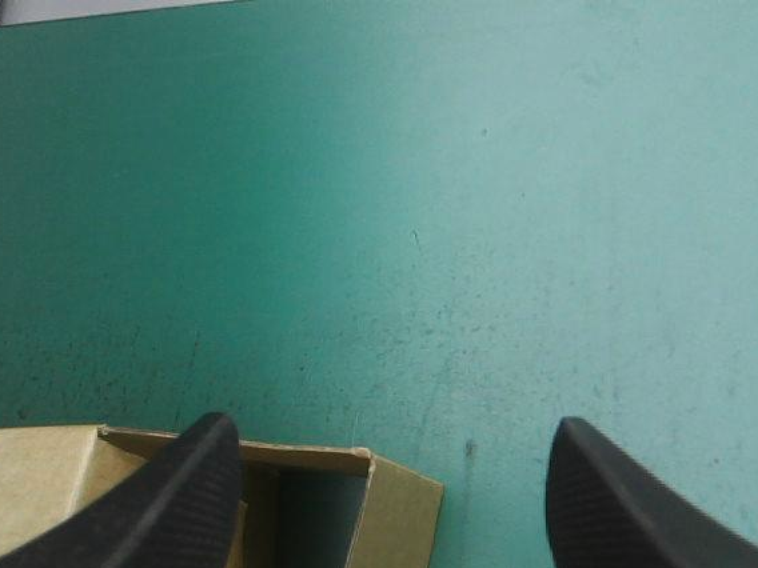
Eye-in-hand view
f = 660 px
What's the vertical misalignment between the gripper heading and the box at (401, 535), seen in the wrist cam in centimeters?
That's 15.2 centimetres down, gripper frame.

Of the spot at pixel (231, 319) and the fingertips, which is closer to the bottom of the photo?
The fingertips are closer to the bottom edge than the spot at pixel (231, 319).

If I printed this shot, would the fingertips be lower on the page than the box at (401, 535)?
No.

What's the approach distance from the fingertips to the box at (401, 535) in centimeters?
About 15.5 centimetres, forward only.

